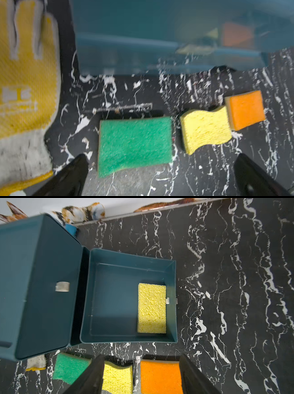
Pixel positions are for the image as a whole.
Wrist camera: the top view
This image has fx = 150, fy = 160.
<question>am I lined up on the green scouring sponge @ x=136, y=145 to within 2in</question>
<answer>no</answer>
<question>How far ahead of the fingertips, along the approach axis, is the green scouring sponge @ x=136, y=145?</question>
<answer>98mm</answer>
